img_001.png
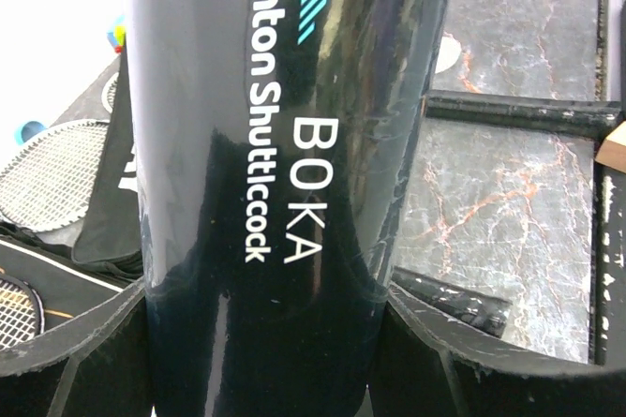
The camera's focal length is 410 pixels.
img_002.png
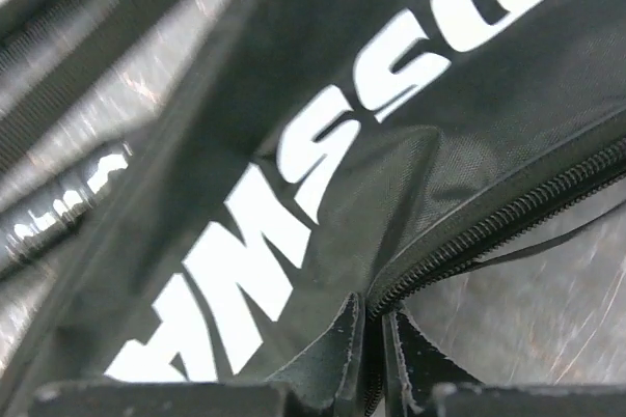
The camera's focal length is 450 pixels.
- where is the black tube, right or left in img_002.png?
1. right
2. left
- 2
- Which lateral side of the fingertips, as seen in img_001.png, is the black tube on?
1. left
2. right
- 2
